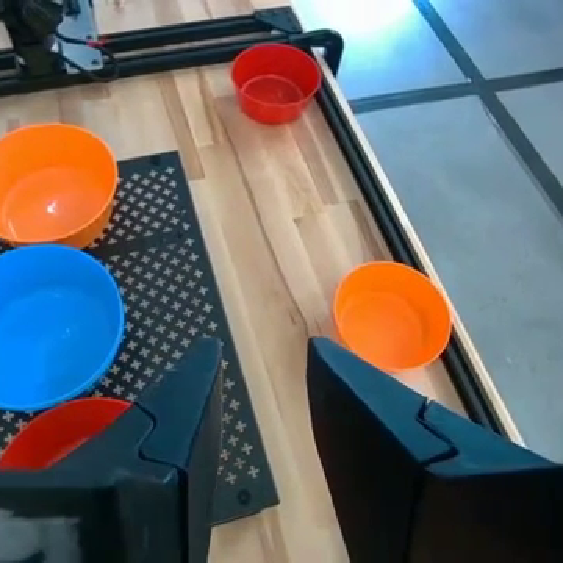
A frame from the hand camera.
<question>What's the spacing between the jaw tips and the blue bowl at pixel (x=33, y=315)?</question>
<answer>318 millimetres.</answer>
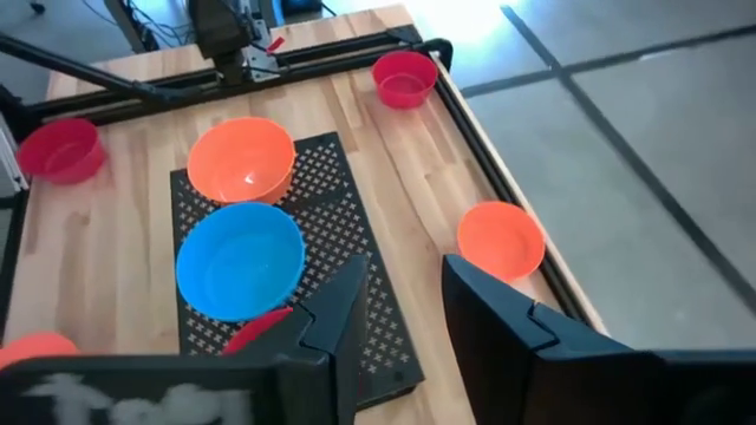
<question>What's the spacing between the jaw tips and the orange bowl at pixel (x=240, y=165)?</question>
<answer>419 millimetres.</answer>
